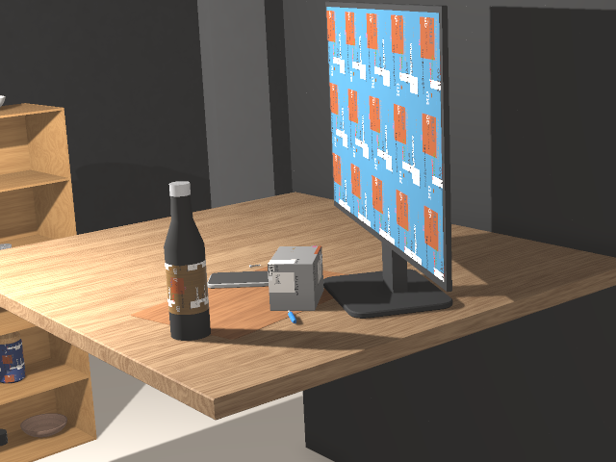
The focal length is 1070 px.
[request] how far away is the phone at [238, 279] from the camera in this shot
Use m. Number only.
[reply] 1.85
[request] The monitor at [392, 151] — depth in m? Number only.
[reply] 1.62
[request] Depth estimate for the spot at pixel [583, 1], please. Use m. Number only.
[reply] 1.87
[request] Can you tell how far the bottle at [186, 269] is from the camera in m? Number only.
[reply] 1.55
